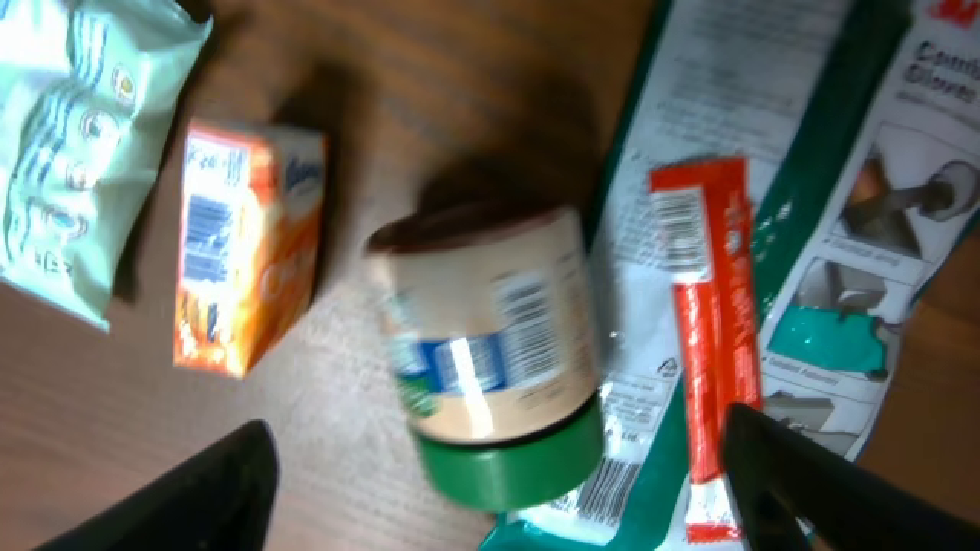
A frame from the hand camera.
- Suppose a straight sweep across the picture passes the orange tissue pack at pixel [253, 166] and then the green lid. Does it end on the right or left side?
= right
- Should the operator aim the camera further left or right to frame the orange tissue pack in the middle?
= left
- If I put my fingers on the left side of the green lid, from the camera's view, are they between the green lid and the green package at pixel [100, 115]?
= yes
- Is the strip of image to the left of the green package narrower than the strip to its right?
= yes
